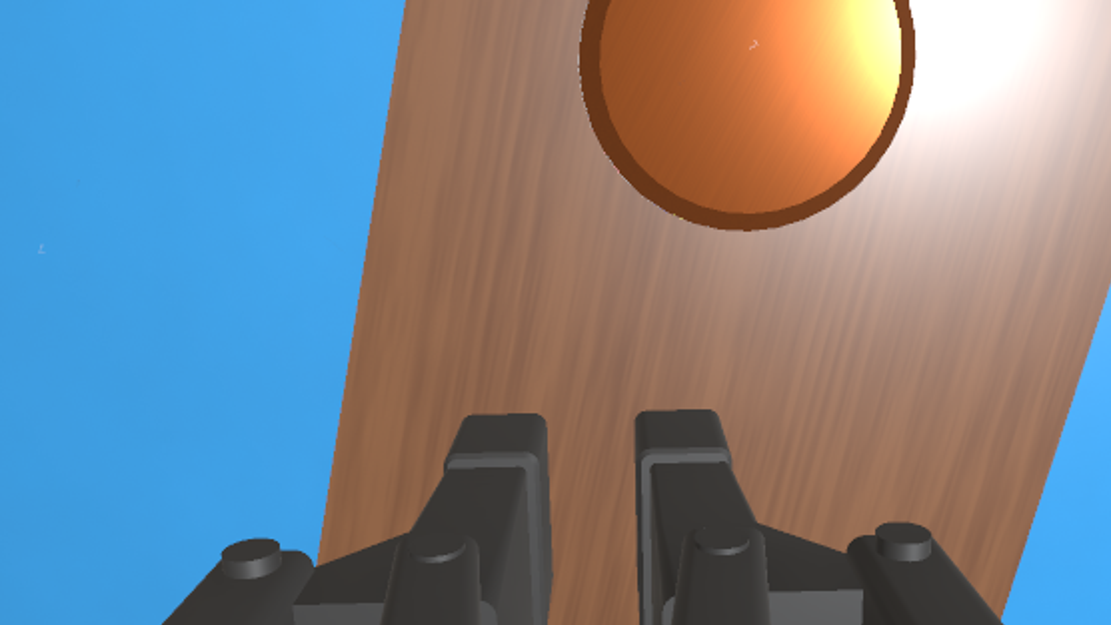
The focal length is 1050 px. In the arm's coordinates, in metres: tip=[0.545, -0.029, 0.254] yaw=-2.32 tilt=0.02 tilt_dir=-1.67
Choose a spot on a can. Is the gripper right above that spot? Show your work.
Can: pixel (746, 100)
Spot straight below the gripper: (593, 254)
Offset right in the image ≈ 0.031 m
Offset up in the image ≈ 0.048 m
Image right, in the arm's axes = (cos(yaw), sin(yaw)) = (cos(-2.32), sin(-2.32)) = (-0.681, -0.732)
Image up, in the arm's axes = (-sin(yaw), cos(yaw)) = (0.732, -0.681)
Move = offset right × image right + offset up × image up = 0.031 × (-0.681, -0.732) + 0.048 × (0.732, -0.681) = (0.014, -0.055) m
Goal = tip + move = (0.545, -0.029) + (0.014, -0.055) = (0.559, -0.084) m
Length of the move = √(0.014² + (-0.055)²) = 0.057 m
Lined up (within 0.02 m)? 0.057 ≥ 0.02, so no
